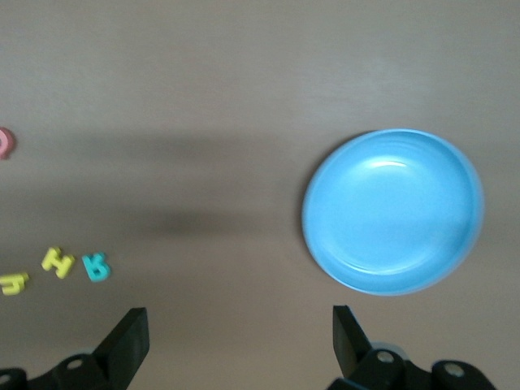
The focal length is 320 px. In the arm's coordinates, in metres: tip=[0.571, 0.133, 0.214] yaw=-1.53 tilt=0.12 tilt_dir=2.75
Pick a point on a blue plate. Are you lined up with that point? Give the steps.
Blue plate: at (392, 213)
Going straight down, the gripper lands at: (259, 204)
Error right in the image ≈ 0.158 m
Error up in the image ≈ -0.009 m
Image right, in the arm's axes = (cos(yaw), sin(yaw)) = (cos(-1.53), sin(-1.53)) = (0.041, -0.999)
Image up, in the arm's axes = (-sin(yaw), cos(yaw)) = (0.999, 0.041)
Move = error right · image right + error up · image up = 0.158 · (0.041, -0.999) + (-0.009) · (0.999, 0.041) = (-0.003, -0.158) m
Goal = tip + move = (0.571, 0.133) + (-0.003, -0.158) = (0.568, -0.025) m
Distance to move = √((-0.003)² + (-0.158)²) = 0.158 m
Lined up (within 0.02 m)? 0.158 ≥ 0.02, so no
